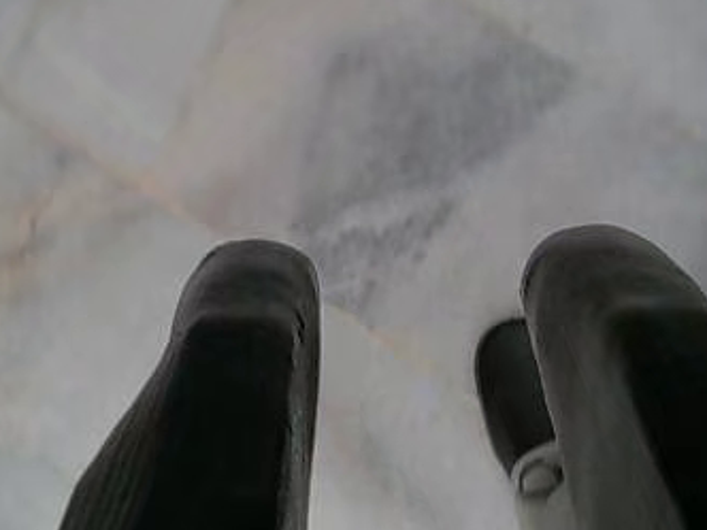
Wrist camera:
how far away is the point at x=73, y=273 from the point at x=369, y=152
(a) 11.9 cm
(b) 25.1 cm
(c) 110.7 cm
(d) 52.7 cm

(b)

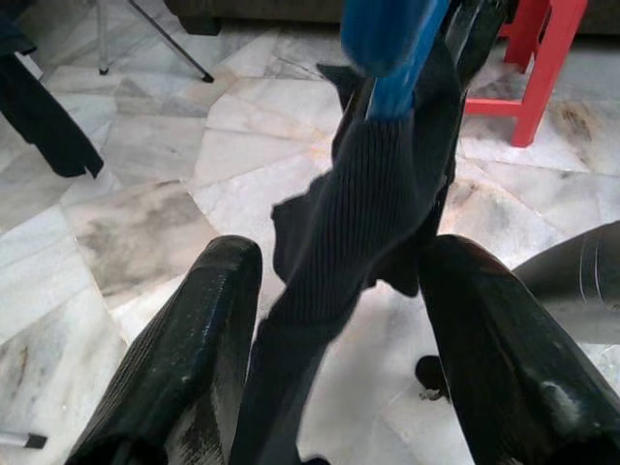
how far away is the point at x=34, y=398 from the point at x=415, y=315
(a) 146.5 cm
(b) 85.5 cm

(b)

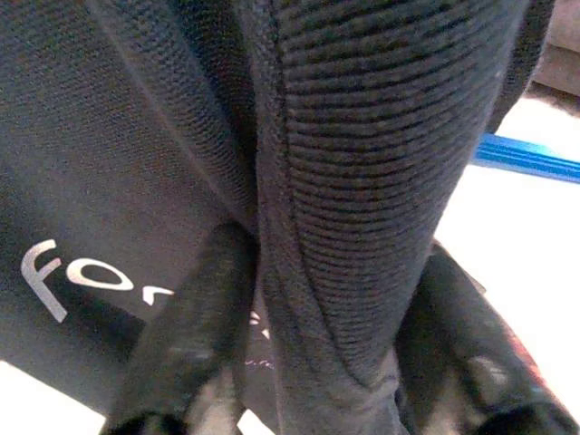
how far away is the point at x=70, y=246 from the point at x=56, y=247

0.7 cm

